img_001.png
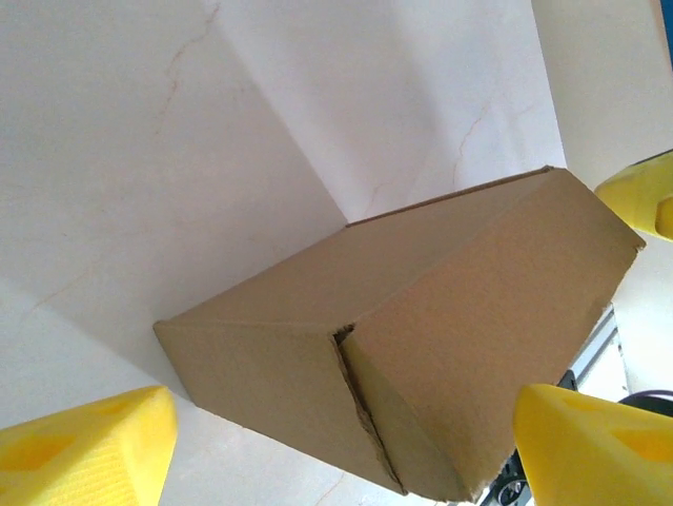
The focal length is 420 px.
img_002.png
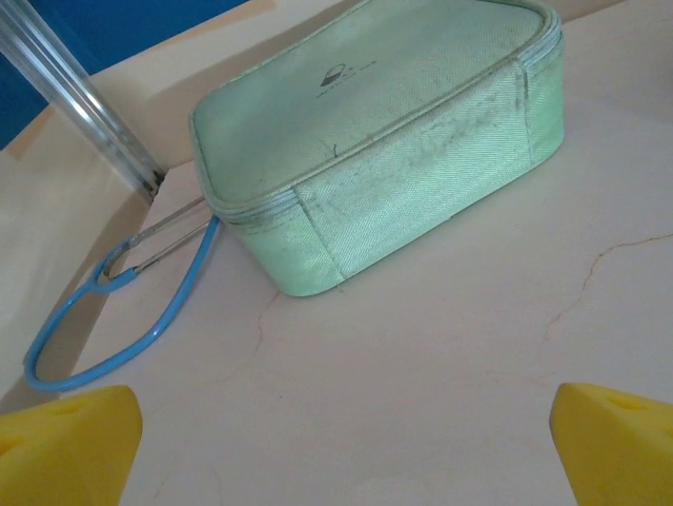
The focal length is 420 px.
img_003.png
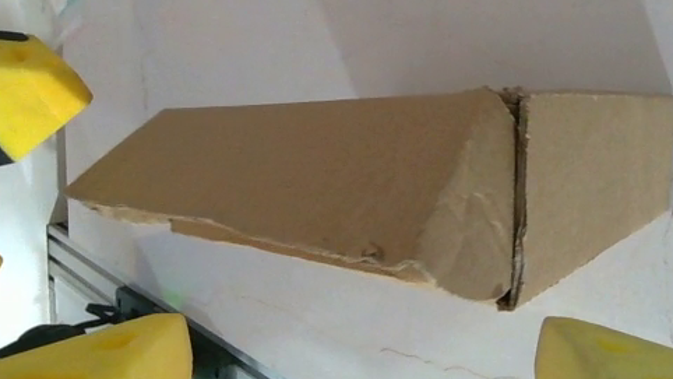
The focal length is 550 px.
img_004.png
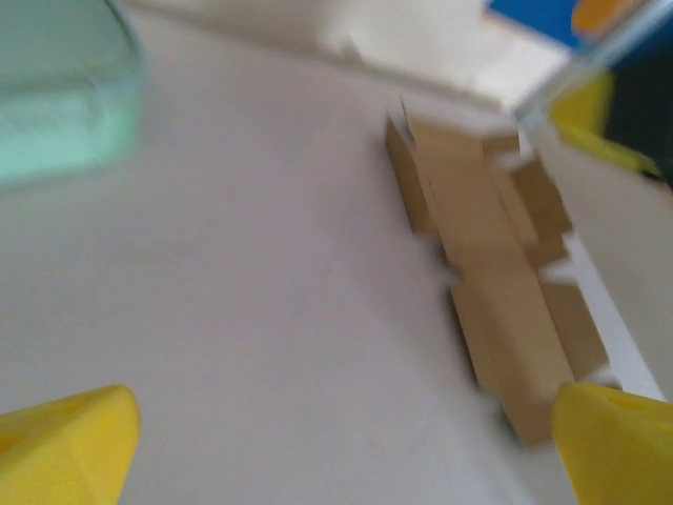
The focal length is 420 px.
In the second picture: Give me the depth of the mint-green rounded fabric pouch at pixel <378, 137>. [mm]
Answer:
Close to 246mm.
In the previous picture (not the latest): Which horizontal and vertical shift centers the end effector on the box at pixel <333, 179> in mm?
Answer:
Translate 7mm to the left and 9mm up.
